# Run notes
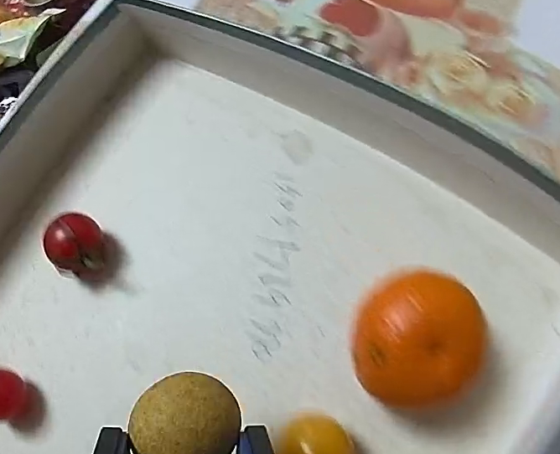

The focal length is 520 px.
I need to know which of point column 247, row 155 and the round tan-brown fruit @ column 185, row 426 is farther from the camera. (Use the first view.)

Point column 247, row 155

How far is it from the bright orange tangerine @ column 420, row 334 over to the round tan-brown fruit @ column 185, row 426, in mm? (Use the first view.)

Around 61 millimeters

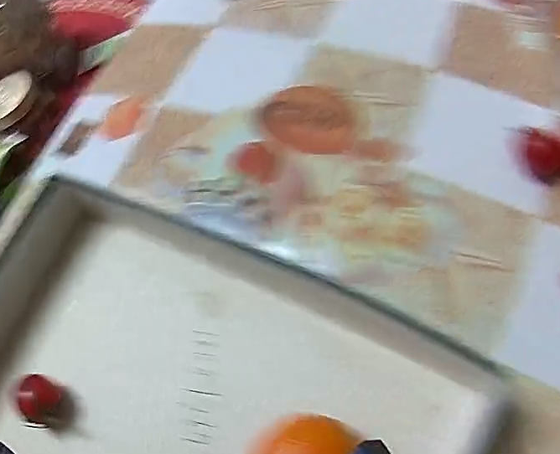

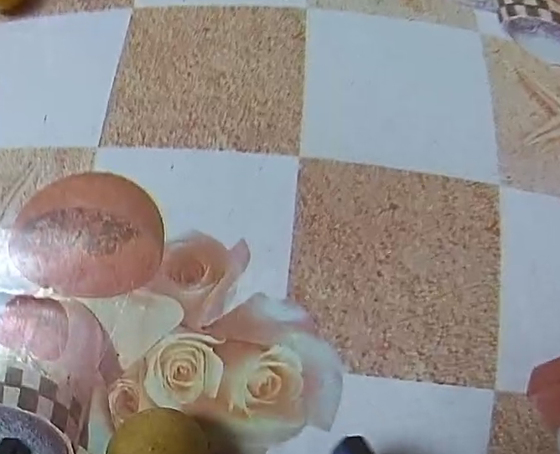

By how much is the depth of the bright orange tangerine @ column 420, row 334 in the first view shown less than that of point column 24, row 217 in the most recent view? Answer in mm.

33 millimeters

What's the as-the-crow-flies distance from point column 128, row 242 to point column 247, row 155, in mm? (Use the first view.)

Around 54 millimeters

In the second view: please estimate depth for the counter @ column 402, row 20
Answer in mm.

Around 268 millimeters

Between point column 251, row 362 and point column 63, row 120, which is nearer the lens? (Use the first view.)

Point column 251, row 362

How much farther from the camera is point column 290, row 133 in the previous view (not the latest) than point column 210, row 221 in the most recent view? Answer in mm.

91 millimeters

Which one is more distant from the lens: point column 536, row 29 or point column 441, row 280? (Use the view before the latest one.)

Point column 536, row 29

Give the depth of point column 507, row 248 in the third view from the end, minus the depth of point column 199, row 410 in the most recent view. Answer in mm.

23 millimeters

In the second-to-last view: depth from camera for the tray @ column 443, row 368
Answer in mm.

Around 175 millimeters

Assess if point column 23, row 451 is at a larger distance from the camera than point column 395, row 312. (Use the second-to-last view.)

Yes

